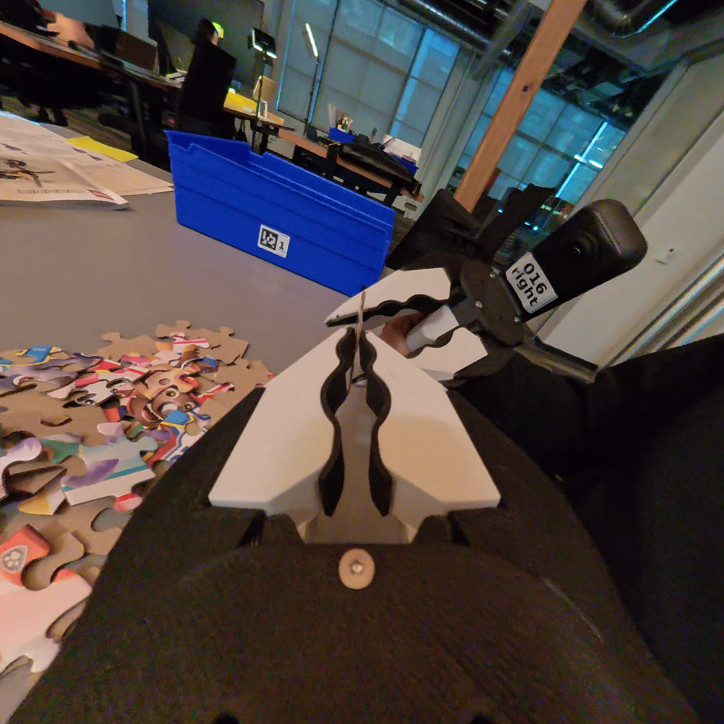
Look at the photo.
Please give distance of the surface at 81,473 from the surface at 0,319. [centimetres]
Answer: They're about 14.9 cm apart.
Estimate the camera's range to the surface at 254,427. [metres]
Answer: The surface at 254,427 sits about 0.082 m away.
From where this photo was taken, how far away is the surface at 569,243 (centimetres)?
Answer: Around 18.7 cm.
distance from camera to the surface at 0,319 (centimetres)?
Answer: 19.8 cm from the camera.
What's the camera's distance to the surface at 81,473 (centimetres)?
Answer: It's about 13.5 cm away.
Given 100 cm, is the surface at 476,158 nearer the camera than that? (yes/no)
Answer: no
